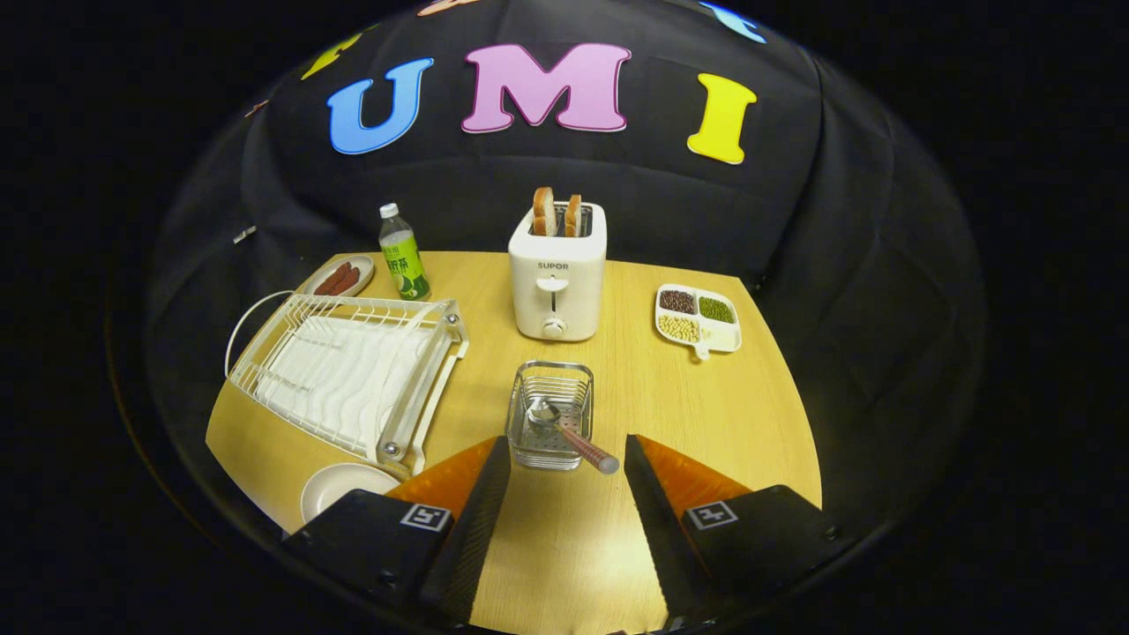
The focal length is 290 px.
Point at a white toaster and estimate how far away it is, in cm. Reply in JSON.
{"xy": [554, 261], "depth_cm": 32.3}
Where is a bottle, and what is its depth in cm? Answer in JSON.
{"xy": [398, 236], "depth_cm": 37.6}
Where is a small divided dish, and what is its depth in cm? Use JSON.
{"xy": [707, 333], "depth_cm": 42.9}
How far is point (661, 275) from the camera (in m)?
0.571
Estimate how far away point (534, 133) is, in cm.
46.8
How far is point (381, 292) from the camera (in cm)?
49.9
